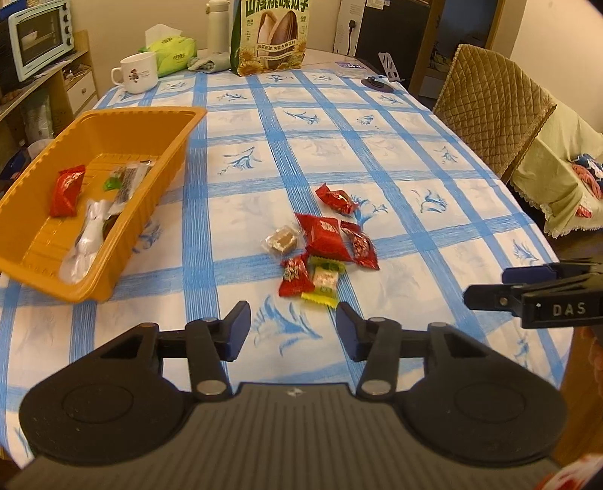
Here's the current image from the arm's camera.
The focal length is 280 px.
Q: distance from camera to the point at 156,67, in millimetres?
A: 480 millimetres
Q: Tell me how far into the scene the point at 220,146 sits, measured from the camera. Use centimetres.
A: 36.6 centimetres
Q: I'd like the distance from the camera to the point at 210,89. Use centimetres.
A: 50.2 centimetres
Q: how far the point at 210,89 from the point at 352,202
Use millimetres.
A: 408 millimetres
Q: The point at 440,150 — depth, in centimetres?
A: 43.9 centimetres
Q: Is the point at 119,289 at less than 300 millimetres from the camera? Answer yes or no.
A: yes
